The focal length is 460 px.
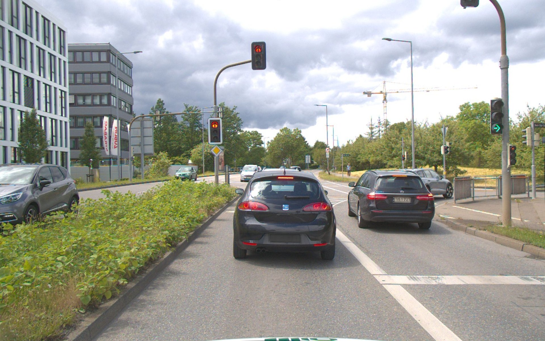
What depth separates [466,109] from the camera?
67.4 metres

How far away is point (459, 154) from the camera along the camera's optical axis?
49339 mm

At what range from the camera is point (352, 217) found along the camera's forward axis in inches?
574

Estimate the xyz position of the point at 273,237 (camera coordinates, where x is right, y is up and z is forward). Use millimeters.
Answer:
(-56, -1042, 7140)

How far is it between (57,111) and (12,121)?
9.69 meters

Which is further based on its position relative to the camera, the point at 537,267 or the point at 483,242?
the point at 483,242

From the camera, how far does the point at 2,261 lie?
512 centimetres

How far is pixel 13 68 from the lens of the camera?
43.9 m

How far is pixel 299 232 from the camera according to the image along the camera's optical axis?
714 centimetres

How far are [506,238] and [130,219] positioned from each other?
7596mm

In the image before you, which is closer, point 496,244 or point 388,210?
point 496,244

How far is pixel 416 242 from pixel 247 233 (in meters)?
4.25

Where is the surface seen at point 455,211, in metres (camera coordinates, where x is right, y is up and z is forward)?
(6.19, -1.46, 15.90)

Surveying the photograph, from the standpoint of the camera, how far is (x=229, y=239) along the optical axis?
9780 mm

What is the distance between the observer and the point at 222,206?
16283 millimetres

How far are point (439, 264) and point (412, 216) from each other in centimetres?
349

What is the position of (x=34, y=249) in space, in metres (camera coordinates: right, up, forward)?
(-3.13, -1.00, 5.91)

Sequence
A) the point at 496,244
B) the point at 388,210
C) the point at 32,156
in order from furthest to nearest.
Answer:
the point at 32,156 > the point at 388,210 > the point at 496,244

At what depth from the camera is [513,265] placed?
7.45 metres

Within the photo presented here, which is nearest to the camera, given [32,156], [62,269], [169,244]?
[62,269]

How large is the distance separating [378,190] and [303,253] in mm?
4112

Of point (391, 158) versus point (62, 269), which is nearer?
point (62, 269)

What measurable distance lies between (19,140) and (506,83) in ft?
149
